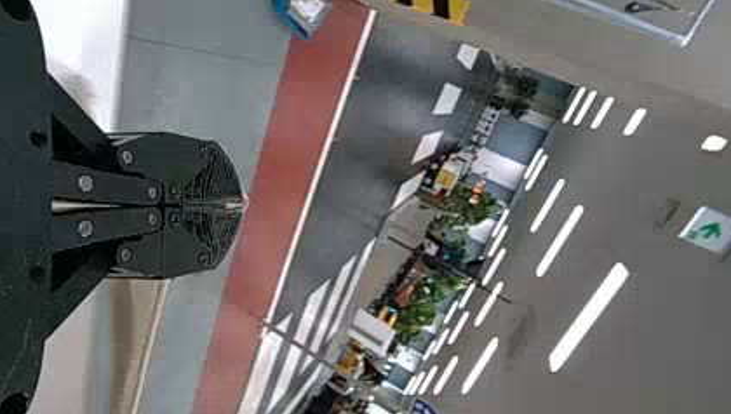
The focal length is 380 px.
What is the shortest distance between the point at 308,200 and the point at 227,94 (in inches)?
63.18

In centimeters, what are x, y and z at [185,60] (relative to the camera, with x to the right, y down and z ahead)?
(-69.3, -56.7, 144.2)

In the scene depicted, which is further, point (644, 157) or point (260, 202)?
point (644, 157)

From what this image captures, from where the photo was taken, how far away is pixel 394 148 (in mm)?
5179

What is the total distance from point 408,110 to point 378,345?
484.0 centimetres

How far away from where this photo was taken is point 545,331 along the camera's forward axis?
4.546 metres

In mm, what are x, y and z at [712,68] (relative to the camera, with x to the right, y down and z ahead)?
(1277, -510, 1367)

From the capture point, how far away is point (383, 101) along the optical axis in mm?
3850

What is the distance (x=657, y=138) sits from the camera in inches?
164.12

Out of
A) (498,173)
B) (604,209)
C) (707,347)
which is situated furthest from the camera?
(498,173)

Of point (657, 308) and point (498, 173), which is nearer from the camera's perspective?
point (657, 308)

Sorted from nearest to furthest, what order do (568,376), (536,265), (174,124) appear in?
(174,124)
(568,376)
(536,265)

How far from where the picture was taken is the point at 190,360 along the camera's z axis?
265.6cm

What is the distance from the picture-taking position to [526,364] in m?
4.638

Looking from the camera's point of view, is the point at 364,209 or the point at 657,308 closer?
the point at 657,308

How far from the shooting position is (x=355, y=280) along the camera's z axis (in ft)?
22.800

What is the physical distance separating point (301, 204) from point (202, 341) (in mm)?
1266

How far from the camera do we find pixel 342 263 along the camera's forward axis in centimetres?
542.8

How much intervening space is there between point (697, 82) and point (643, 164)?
11.090 feet

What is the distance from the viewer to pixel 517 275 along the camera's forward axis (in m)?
7.473

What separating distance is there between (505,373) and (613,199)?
273.2 cm

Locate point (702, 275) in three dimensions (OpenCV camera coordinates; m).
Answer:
(2.180, 0.445, 2.407)

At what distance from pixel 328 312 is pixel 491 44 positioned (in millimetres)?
5007
